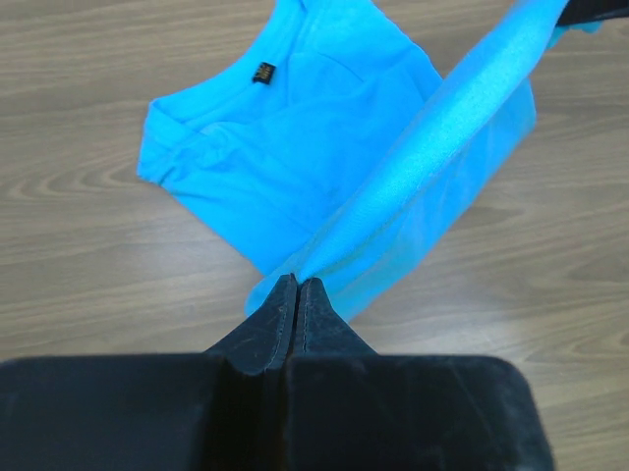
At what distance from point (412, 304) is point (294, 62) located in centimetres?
22.7

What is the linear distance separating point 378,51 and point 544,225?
0.692 feet

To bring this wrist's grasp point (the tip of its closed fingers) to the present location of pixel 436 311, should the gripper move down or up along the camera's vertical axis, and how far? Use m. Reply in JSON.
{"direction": "down", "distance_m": 0.044}

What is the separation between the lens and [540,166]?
1.118 ft

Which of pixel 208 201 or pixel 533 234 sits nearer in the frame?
pixel 208 201

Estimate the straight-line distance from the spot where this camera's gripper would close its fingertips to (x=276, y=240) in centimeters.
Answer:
16.8

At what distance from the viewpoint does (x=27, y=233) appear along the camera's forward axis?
0.305m

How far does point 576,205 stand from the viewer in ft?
1.124

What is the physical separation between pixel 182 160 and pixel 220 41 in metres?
0.108

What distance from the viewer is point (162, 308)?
0.312m

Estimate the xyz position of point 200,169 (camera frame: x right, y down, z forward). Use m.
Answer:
(-0.094, -0.058, 0.309)

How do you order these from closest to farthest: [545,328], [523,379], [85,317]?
1. [523,379]
2. [85,317]
3. [545,328]

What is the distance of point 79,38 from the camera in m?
0.313

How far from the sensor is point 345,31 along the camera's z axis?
32.5 centimetres

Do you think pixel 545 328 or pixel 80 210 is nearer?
pixel 80 210

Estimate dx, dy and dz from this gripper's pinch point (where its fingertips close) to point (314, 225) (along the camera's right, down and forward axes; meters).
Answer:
(0.003, -0.029, 0.166)

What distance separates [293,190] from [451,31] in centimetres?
20.2

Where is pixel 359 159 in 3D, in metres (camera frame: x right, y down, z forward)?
(0.035, -0.068, 0.320)

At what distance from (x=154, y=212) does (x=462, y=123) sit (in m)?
0.253

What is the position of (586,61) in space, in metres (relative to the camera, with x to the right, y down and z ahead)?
(0.246, -0.164, 0.348)

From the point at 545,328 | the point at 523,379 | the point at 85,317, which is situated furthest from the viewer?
the point at 545,328

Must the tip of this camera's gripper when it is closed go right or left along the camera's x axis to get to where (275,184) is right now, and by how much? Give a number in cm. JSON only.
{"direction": "left", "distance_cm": 2.8}

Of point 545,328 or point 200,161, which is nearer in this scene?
point 200,161

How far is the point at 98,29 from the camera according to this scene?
1.031 feet

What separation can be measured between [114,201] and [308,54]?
0.201 m

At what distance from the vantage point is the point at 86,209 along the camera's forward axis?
1.015 ft

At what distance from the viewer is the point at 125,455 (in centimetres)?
2.9
